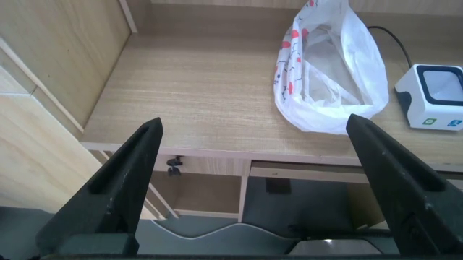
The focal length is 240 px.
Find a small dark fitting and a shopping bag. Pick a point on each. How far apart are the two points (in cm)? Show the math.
Small dark fitting: pixel (172, 165), depth ≈ 47.3 cm
Shopping bag: pixel (326, 72), depth ≈ 51.9 cm
Gap across the image ≈ 38.3 cm
Depth gap = 51.9 - 47.3 = 4.6 cm
Distance = sqrt(gap across the image^2 + depth gap^2) = sqrt(38.3^2 + 4.6^2) = 38.6 cm
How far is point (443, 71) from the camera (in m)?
0.450
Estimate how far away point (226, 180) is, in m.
1.009
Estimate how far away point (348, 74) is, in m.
0.511
